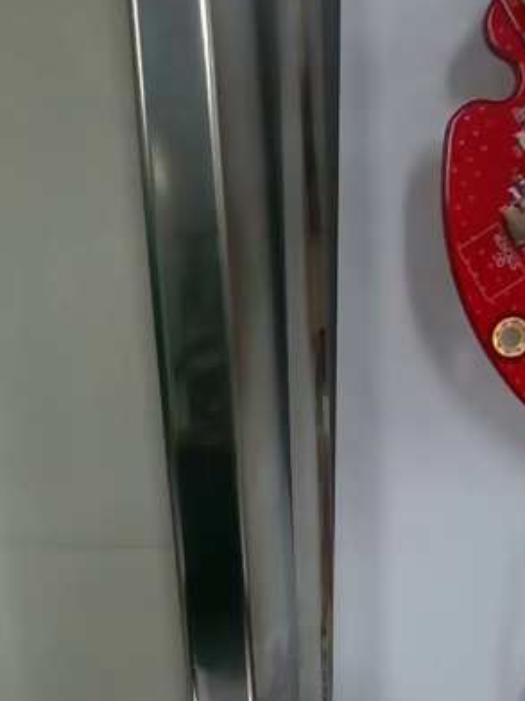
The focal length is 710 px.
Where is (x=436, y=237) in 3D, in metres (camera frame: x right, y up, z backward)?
(0.029, 0.018, -0.122)

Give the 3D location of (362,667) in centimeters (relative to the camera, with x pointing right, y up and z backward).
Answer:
(2.0, -6.3, -13.5)

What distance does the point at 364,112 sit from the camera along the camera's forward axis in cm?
11.9

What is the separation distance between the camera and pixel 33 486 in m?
0.14

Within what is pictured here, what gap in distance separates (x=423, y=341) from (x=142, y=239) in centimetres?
5.3

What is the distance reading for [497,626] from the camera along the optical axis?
132 mm

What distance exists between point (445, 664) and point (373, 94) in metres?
0.10

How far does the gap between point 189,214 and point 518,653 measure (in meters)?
0.10

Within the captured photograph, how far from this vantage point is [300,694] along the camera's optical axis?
0.396ft

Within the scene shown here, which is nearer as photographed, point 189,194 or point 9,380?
point 189,194

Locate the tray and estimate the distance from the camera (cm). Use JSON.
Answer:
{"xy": [232, 312], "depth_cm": 9.5}

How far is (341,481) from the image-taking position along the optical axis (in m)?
0.13

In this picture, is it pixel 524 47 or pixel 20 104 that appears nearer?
pixel 524 47

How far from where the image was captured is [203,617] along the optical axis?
105 millimetres

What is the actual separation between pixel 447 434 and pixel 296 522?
34 millimetres

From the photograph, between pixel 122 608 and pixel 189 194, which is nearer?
pixel 189 194

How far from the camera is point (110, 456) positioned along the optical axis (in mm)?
135

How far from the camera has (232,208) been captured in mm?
92
